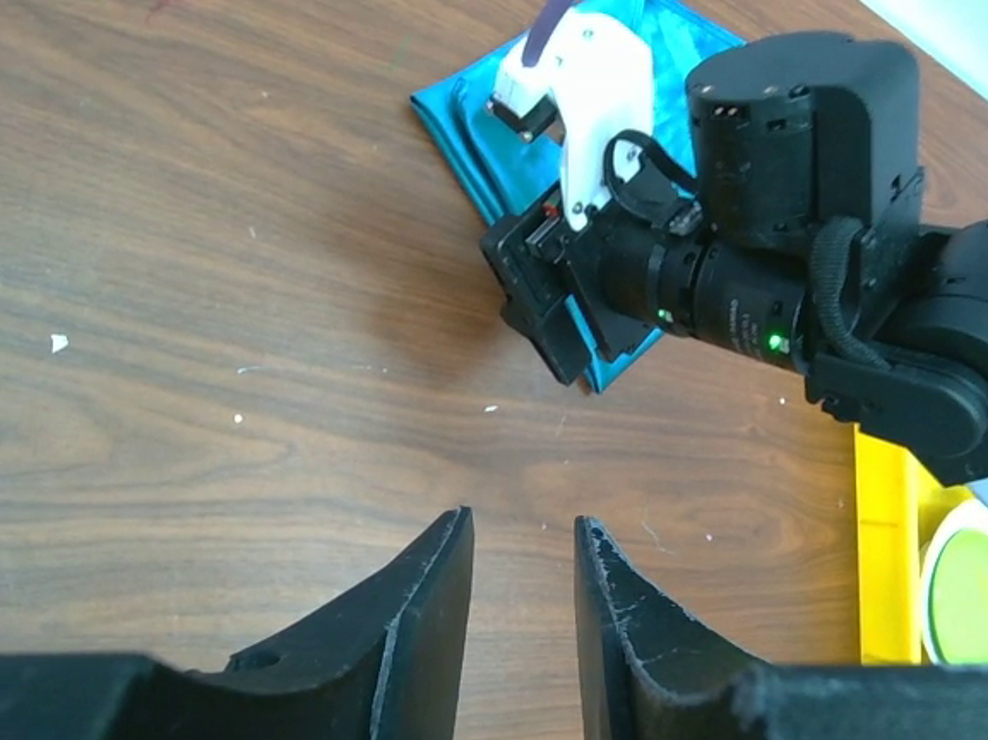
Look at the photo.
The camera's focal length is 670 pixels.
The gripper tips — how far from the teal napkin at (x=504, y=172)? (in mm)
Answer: 327 mm
